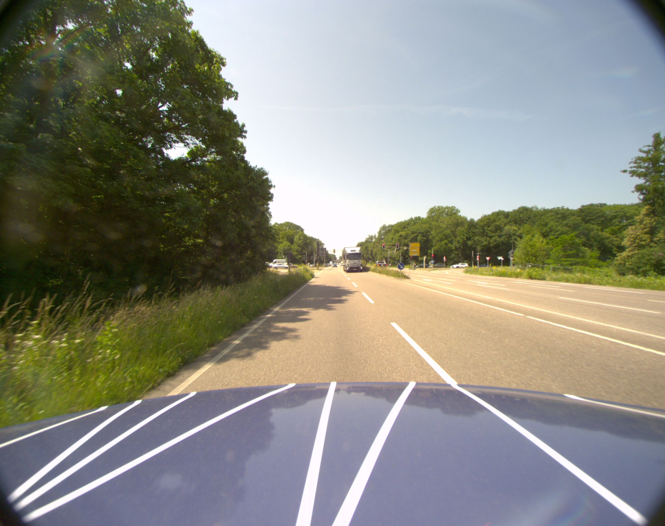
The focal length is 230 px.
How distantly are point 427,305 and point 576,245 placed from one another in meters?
55.8

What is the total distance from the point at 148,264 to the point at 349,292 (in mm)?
12313

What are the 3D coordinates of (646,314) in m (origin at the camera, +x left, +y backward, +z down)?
(-9.95, -7.43, 1.56)

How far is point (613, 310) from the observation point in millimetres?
8092

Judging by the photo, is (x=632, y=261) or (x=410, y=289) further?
(x=632, y=261)

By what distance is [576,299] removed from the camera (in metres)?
10.7

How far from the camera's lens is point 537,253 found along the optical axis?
43.9m

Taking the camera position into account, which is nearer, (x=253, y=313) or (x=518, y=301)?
(x=253, y=313)

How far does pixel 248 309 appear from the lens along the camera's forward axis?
6.81 metres

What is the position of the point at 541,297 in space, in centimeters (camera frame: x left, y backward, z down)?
(-1004, -1130, 152)

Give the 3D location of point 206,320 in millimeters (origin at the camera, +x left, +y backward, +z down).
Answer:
(3000, -5506, 1293)

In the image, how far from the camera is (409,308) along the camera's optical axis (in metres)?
8.21

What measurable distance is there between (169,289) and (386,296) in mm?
11711

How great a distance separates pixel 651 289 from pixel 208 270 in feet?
98.0

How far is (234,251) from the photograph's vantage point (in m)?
16.9

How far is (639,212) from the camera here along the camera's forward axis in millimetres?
35736

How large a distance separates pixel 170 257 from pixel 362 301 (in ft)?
41.5

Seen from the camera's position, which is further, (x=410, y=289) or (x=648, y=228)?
(x=648, y=228)

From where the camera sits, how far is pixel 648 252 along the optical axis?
32425 millimetres

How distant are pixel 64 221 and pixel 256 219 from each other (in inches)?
335

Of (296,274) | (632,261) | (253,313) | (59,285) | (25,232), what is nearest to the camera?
(253,313)

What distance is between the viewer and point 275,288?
36.7 ft

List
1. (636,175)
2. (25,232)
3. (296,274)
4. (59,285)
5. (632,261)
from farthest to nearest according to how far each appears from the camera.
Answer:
(636,175) > (632,261) > (296,274) > (59,285) > (25,232)
